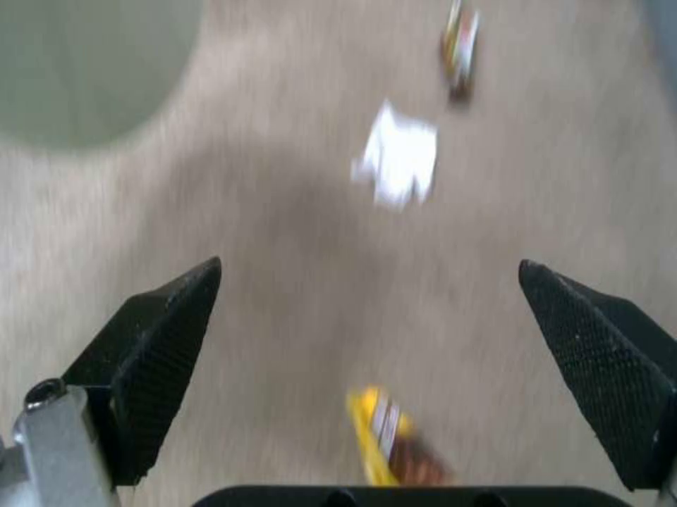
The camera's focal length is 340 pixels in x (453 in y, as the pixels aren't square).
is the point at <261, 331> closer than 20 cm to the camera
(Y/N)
N
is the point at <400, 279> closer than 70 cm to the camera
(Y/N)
Y
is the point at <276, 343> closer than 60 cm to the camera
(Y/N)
Y
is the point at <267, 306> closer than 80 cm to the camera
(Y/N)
Y
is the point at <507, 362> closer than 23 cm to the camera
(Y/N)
N
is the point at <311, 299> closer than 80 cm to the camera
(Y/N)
Y
